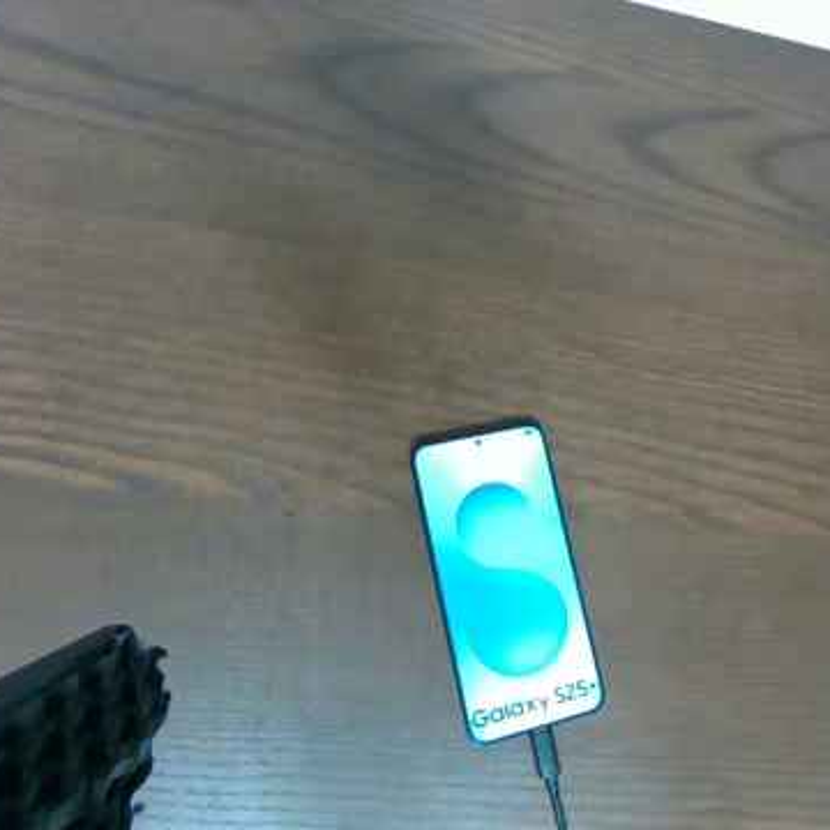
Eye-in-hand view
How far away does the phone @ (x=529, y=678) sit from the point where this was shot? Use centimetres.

38.9 centimetres.

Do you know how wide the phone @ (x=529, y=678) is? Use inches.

2.9 inches.

